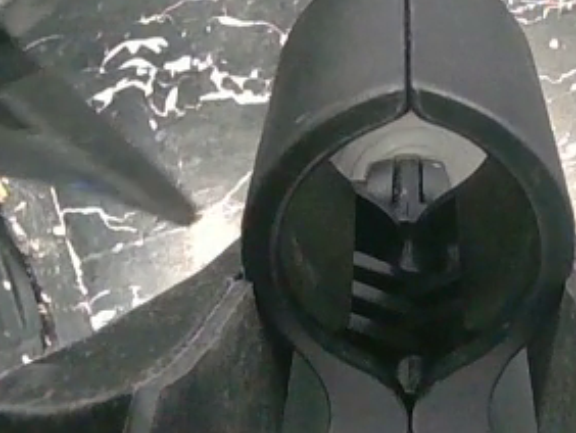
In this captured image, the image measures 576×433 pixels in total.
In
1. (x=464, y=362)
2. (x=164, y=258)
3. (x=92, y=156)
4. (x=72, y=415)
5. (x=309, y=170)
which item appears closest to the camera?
(x=72, y=415)

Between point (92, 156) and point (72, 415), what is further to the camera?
point (92, 156)

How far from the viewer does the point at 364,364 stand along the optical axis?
0.121m

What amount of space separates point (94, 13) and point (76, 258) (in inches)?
5.38

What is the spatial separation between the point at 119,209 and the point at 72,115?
0.735ft

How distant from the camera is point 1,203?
476 millimetres

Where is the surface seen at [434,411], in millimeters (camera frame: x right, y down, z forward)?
(23, 30, 125)

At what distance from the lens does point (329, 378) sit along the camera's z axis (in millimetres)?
121

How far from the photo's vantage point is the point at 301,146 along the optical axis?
0.316ft

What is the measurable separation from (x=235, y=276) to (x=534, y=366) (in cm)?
5.1

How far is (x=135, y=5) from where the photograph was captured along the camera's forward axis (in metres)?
0.460

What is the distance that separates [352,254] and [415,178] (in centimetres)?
1.6

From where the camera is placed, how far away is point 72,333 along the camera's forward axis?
0.469 metres

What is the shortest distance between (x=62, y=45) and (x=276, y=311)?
39.1 centimetres

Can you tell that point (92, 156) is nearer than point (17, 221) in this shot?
Yes

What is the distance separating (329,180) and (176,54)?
13.79 inches

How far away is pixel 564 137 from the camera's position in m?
0.422

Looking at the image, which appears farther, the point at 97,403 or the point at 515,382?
the point at 515,382

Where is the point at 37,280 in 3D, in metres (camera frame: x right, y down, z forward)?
(-0.135, 0.034, 0.473)

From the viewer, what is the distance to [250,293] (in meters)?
0.107

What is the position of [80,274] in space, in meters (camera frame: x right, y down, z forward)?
(-0.111, 0.030, 0.465)

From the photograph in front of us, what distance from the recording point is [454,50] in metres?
0.098

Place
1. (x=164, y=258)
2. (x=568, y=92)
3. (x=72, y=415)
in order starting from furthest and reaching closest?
1. (x=164, y=258)
2. (x=568, y=92)
3. (x=72, y=415)
